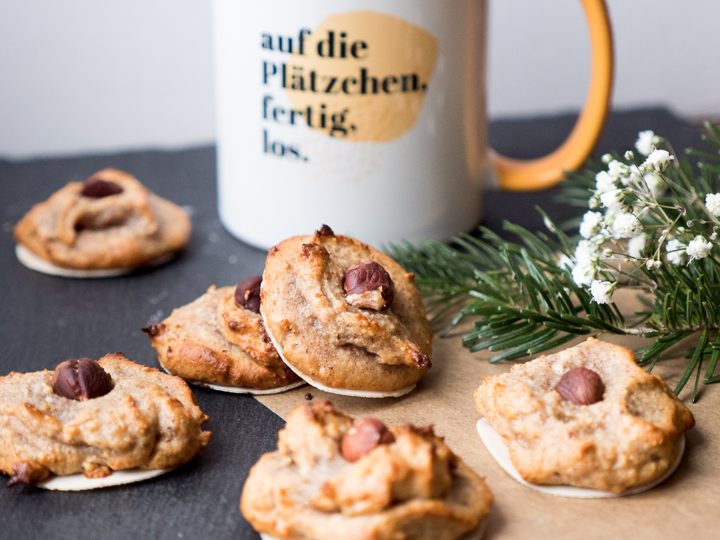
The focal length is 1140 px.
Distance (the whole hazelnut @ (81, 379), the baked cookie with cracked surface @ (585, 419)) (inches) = 5
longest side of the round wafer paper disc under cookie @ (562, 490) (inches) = 2
